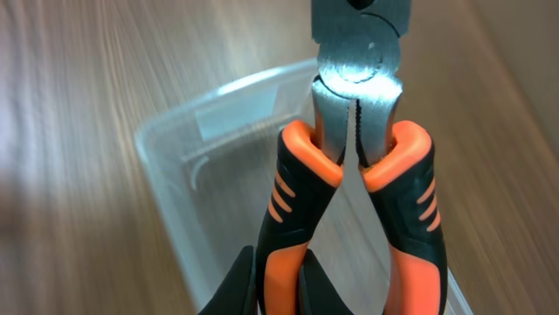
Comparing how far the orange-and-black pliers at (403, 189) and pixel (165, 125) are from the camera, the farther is pixel (165, 125).
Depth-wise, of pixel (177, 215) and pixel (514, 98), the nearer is pixel (177, 215).
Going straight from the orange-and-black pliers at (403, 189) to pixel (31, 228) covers 351 mm.
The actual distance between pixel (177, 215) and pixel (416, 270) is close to 270 mm.
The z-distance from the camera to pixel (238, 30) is 361 mm.
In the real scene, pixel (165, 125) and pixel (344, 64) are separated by 208 mm, point to point.
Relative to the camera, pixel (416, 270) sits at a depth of 71 mm.
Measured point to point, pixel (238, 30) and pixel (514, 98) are 400 mm apart.
